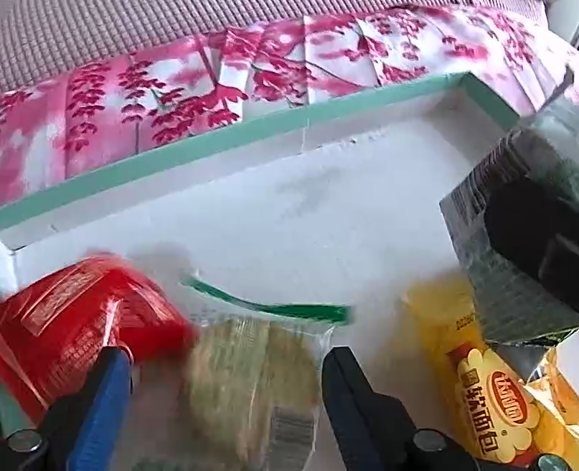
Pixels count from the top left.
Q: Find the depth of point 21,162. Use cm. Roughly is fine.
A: 21
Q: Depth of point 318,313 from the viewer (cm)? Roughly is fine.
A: 19
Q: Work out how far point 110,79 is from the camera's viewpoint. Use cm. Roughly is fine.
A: 26
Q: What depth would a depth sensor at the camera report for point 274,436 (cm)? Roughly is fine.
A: 14
